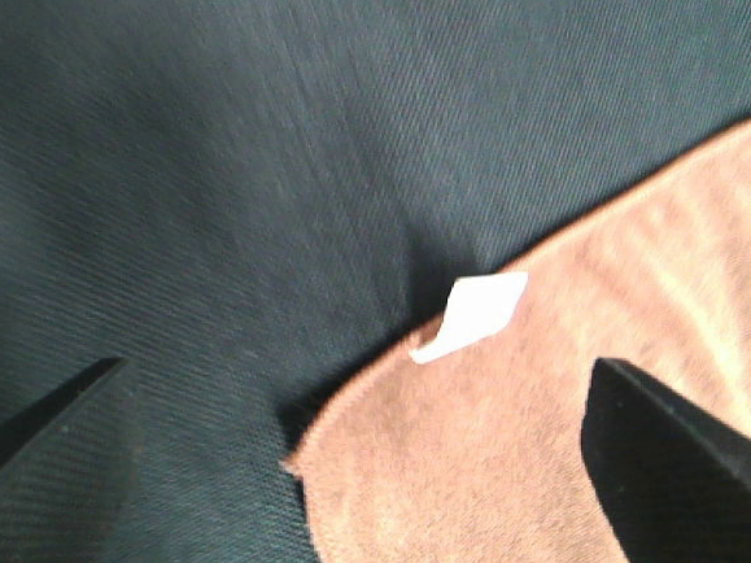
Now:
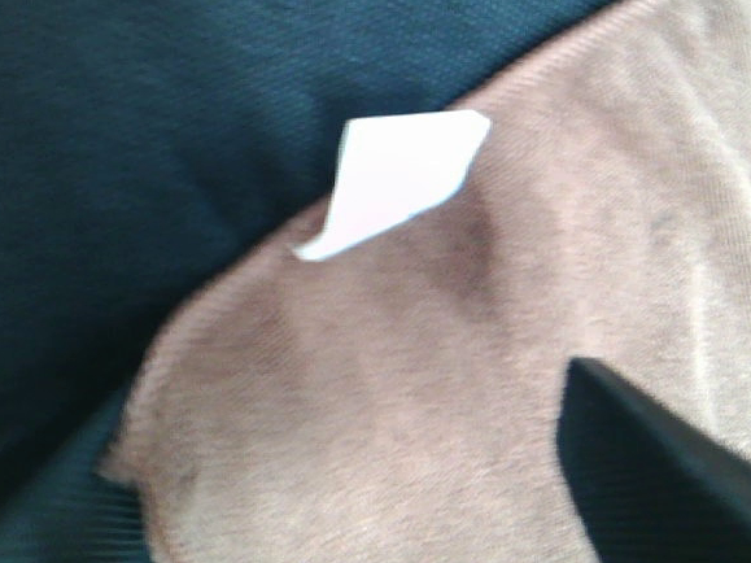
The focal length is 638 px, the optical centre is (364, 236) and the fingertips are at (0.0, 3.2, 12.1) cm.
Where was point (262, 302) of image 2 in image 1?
[388, 386]
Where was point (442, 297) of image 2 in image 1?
[503, 395]
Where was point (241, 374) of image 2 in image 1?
[373, 431]
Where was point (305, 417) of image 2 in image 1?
[410, 466]
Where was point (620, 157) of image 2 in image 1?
[612, 304]
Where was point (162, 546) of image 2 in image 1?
[318, 535]
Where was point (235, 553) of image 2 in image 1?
[365, 560]
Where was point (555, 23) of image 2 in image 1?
[564, 218]
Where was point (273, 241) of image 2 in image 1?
[399, 346]
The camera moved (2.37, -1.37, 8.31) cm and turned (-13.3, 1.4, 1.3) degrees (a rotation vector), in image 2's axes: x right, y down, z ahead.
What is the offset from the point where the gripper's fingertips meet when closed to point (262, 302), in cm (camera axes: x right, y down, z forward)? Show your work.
Same point in image 1: (388, 386)
Lens distortion: small
With the camera's turn undone = (388, 386) rotated by (13.3, -1.4, -1.3) degrees = (374, 235)
Shift in x = 374 - 262 = 112 px
Pixels from centre = 374 - 364 = 10 px
Depth = (focal length * move right - pixels from centre * move ahead) / shift = (638 * 2.37 - 10 * 8.31) / 112 = (1512.06 - 83.1) / 112 = 1428.96 / 112 = 12.8 cm
Right of the camera = (x - centre x) * depth / focal length = (262 - 364) * 12.8 / 638 = -2.0 cm
Down from the camera = (y - centre y) * depth / focal length = (302 - 236) * 12.8 / 638 = 1.3 cm
From the fingertips = (right, down, depth) - fingertips = (-2.0, 1.3, 12.8) - (0.0, 3.2, 12.1) = (-2.0, -1.9, 0.7) cm
Between the fingers? maybe
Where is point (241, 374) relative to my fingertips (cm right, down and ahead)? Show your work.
Same point in image 1: (373, 431)
Lens distortion: small
With the camera's turn undone = (373, 431) rotated by (13.3, -1.4, -1.3) degrees = (360, 277)
Shift in x = 360 - 241 = 119 px
Pixels from centre = 360 - 364 = -4 px
Depth = (focal length * move right - pixels from centre * move ahead) / shift = (638 * 2.37 - (-4) * 8.31) / 119 = (1512.06 - (-33.24)) / 119 = 1545.3 / 119 = 13.0 cm
Right of the camera = (x - centre x) * depth / focal length = (241 - 364) * 13.0 / 638 = -2.5 cm
Down from the camera = (y - centre y) * depth / focal length = (374 - 236) * 13.0 / 638 = 2.8 cm
From the fingertips = (right, down, depth) - fingertips = (-2.5, 2.8, 13.0) - (0.0, 3.2, 12.1) = (-2.5, -0.4, 0.9) cm
Between the fingers? maybe
